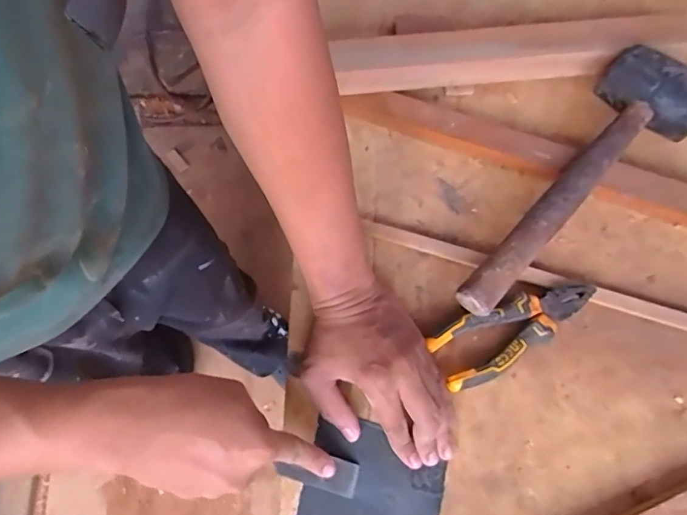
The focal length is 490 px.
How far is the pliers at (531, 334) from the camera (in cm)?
43.3
